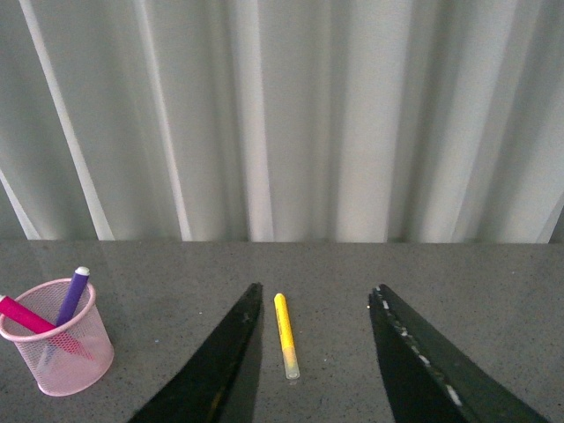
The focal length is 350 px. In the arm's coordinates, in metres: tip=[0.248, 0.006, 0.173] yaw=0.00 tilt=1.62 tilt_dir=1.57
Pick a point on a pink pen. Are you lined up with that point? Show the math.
Pink pen: pixel (11, 307)
Where the gripper would land if lowered straight down: below the picture
Gap right in the picture ≈ -0.277 m
Gap up in the picture ≈ 0.181 m
Picture right, in the arm's axes = (cos(yaw), sin(yaw)) = (cos(0.00), sin(0.00)) = (1.000, 0.000)
Picture up, in the arm's axes = (-sin(yaw), cos(yaw)) = (0.000, 1.000)
Move = gap right × picture right + gap up × picture up = -0.277 × (1.000, 0.000) + 0.181 × (0.000, 1.000) = (-0.277, 0.181) m
New position = tip + move = (0.248, 0.006) + (-0.277, 0.181) = (-0.029, 0.187) m
Length of the move = √((-0.277)² + 0.181²) = 0.331 m
Lined up (within 0.02 m)? 0.331 ≥ 0.02, so no
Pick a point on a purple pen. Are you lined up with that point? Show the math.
Purple pen: pixel (79, 281)
Where the gripper would land if lowered straight down: below the picture
Gap right in the picture ≈ -0.234 m
Gap up in the picture ≈ 0.225 m
Picture right, in the arm's axes = (cos(yaw), sin(yaw)) = (cos(0.00), sin(0.00)) = (1.000, 0.000)
Picture up, in the arm's axes = (-sin(yaw), cos(yaw)) = (0.000, 1.000)
Move = gap right × picture right + gap up × picture up = -0.234 × (1.000, 0.000) + 0.225 × (0.000, 1.000) = (-0.234, 0.225) m
New position = tip + move = (0.248, 0.006) + (-0.234, 0.225) = (0.014, 0.231) m
Length of the move = √((-0.234)² + 0.225²) = 0.325 m
Lined up (within 0.02 m)? 0.325 ≥ 0.02, so no
